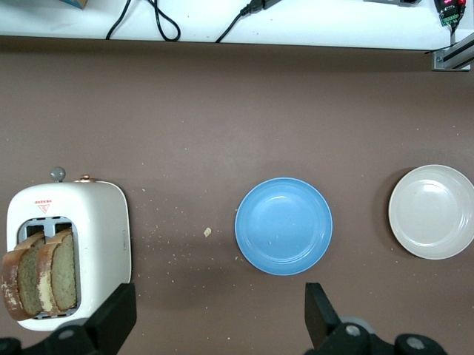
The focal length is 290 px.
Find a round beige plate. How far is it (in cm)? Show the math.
Pixel: (432, 211)
Edge pixels: (431, 165), (431, 259)
Span in the image = 259 - 165 = 94 px
Real span: about 19.8 cm
Depth = focal length * real span / span in the image = 290 * 19.8 / 94 = 61.1 cm
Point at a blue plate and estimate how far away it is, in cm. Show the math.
Pixel: (283, 225)
Edge pixels: (283, 177), (283, 275)
Span in the image = 275 - 177 = 98 px
Real span: about 19.9 cm
Depth = focal length * real span / span in the image = 290 * 19.9 / 98 = 58.9 cm
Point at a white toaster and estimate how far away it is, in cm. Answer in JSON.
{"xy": [96, 222], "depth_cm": 44.6}
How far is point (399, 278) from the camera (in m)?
0.609
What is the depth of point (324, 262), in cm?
60.4
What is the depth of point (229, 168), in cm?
60.0
